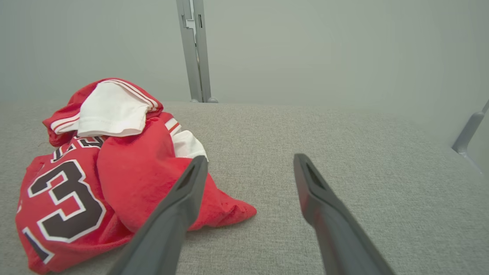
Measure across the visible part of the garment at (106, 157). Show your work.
Physical size ≈ 18.8 cm
Endpoints: (25, 250), (157, 100)
Size in the image = sqrt((157 - 25)^2 + (250 - 100)^2) = 200 px
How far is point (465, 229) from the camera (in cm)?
20.6
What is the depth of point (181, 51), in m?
0.697
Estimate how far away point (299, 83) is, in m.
0.733
